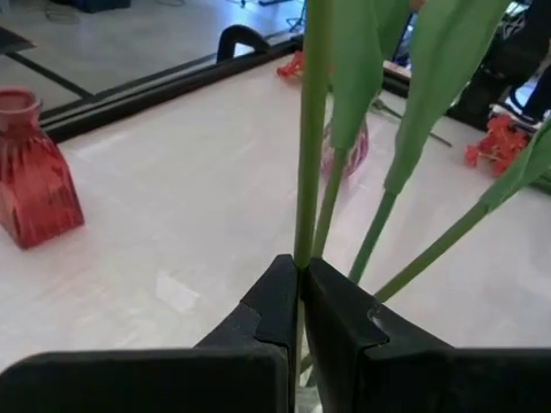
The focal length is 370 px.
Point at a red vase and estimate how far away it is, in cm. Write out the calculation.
Location: (36, 207)
Edge pixels: (0, 88), (45, 240)
Apparent span = sqrt((45 - 0)^2 + (240 - 88)^2) = 159 px
Physical span ≈ 11.3 cm
Distance from the camera = focal length * physical span / apparent span = 370 * 11.3 / 159 = 26.3 cm
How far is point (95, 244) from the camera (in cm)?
29.9
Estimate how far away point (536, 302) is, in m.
0.36
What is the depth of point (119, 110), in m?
0.44
